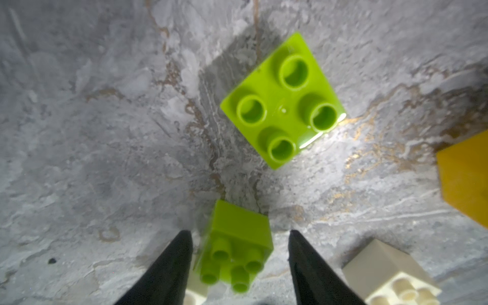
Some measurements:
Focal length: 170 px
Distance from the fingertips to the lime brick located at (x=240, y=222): 0.7 inches.
